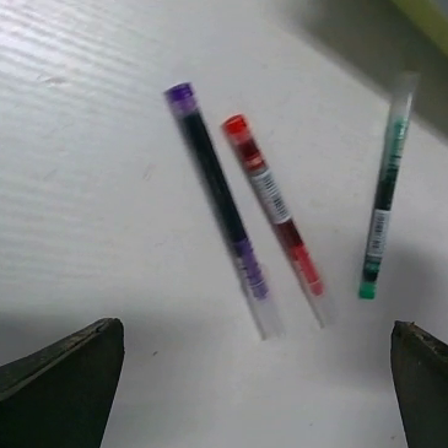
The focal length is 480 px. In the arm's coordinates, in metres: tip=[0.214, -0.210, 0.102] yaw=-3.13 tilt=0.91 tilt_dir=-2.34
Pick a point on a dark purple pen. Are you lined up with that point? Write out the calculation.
Dark purple pen: at (181, 97)
Spot straight below the gripper: (128, 274)
Error right in the image ≈ 0.026 m
Error up in the image ≈ 0.074 m
Image right, in the arm's axes = (cos(yaw), sin(yaw)) = (cos(-3.13), sin(-3.13)) = (-1.000, -0.012)
Image up, in the arm's axes = (-sin(yaw), cos(yaw)) = (0.012, -1.000)
Move = error right × image right + error up × image up = 0.026 × (-1.000, -0.012) + 0.074 × (0.012, -1.000) = (-0.025, -0.074) m
Goal = tip + move = (0.214, -0.210) + (-0.025, -0.074) = (0.189, -0.284) m
Distance to move = √((-0.025)² + (-0.074)²) = 0.078 m
Lined up (within 0.02 m)? 0.078 ≥ 0.02, so no
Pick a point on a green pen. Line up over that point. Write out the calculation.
Green pen: at (408, 82)
Spot straight below the gripper: (128, 274)
Error right in the image ≈ 0.184 m
Error up in the image ≈ 0.090 m
Image right, in the arm's axes = (cos(yaw), sin(yaw)) = (cos(-3.13), sin(-3.13)) = (-1.000, -0.012)
Image up, in the arm's axes = (-sin(yaw), cos(yaw)) = (0.012, -1.000)
Move = error right × image right + error up × image up = 0.184 × (-1.000, -0.012) + 0.090 × (0.012, -1.000) = (-0.183, -0.092) m
Goal = tip + move = (0.214, -0.210) + (-0.183, -0.092) = (0.031, -0.302) m
Distance to move = √((-0.183)² + (-0.092)²) = 0.205 m
Already lined up (within 0.02 m)? 0.205 ≥ 0.02, so no
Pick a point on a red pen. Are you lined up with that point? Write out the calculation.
Red pen: at (236, 125)
Spot straight below the gripper: (128, 274)
Error right in the image ≈ 0.053 m
Error up in the image ≈ 0.062 m
Image right, in the arm's axes = (cos(yaw), sin(yaw)) = (cos(-3.13), sin(-3.13)) = (-1.000, -0.012)
Image up, in the arm's axes = (-sin(yaw), cos(yaw)) = (0.012, -1.000)
Move = error right × image right + error up × image up = 0.053 × (-1.000, -0.012) + 0.062 × (0.012, -1.000) = (-0.052, -0.063) m
Goal = tip + move = (0.214, -0.210) + (-0.052, -0.063) = (0.162, -0.273) m
Distance to move = √((-0.052)² + (-0.063)²) = 0.082 m
Lined up (within 0.02 m)? 0.082 ≥ 0.02, so no
